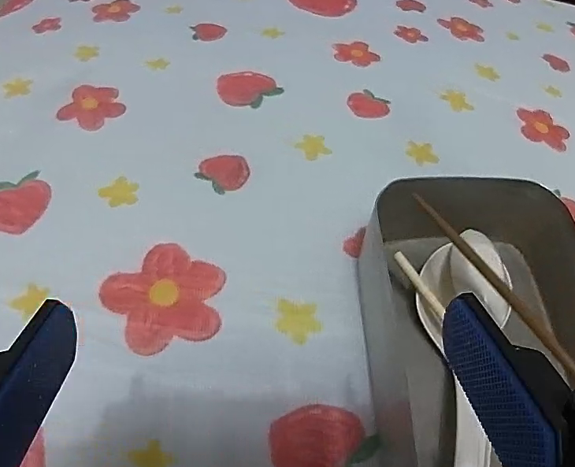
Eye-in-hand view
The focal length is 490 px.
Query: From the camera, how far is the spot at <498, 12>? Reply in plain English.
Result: The z-distance from the camera to the spot at <498, 12> is 52.7 cm.
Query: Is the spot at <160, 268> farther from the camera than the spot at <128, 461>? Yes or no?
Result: Yes.
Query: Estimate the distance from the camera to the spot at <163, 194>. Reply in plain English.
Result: The distance from the camera to the spot at <163, 194> is 30.5 cm.
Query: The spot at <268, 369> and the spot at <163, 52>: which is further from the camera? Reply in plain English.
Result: Comparing how far the spot at <268, 369> and the spot at <163, 52> are from the camera, the farther is the spot at <163, 52>.
